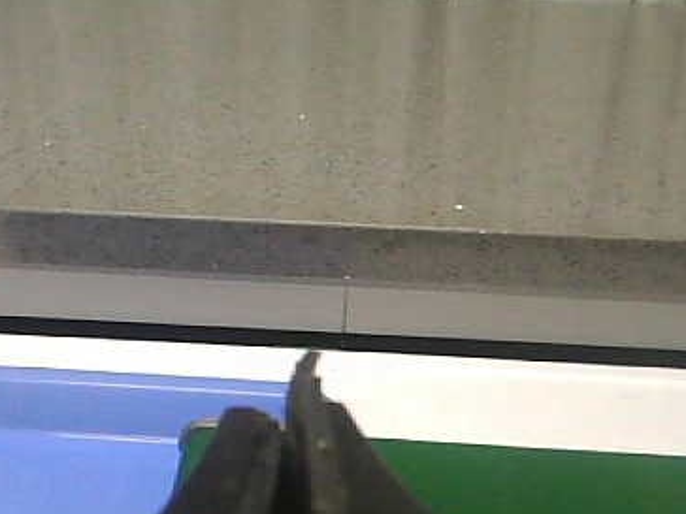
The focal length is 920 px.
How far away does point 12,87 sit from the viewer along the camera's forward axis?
76.7 centimetres

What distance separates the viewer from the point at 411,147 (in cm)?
69.3

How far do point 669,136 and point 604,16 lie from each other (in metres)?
0.388

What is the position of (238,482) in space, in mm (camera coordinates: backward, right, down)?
(-93, -11, 23)

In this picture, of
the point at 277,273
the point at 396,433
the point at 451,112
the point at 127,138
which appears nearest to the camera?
the point at 396,433

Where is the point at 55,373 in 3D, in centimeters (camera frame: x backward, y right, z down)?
(-52.1, -16.4, 6.7)

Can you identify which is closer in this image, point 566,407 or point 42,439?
point 42,439

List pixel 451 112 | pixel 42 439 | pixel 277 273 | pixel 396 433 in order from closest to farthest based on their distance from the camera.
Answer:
pixel 42 439
pixel 396 433
pixel 277 273
pixel 451 112

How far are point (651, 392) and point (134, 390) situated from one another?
0.321 metres

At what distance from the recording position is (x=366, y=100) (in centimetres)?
78.4

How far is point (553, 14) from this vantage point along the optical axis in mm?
1078

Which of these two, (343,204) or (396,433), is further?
(343,204)

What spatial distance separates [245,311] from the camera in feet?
2.004

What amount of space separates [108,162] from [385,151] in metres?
0.202

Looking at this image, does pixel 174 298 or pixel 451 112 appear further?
pixel 451 112

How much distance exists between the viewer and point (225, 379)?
528mm

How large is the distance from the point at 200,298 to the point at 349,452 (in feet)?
1.691

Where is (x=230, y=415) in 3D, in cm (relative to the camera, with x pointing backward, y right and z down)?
(-11.3, -1.4, 1.9)

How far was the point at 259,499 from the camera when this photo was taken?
9.3cm

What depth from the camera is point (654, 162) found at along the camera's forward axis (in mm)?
687

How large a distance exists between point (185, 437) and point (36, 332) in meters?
0.237

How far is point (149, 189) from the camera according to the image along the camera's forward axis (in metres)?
0.602

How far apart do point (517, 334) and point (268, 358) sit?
6.49 inches
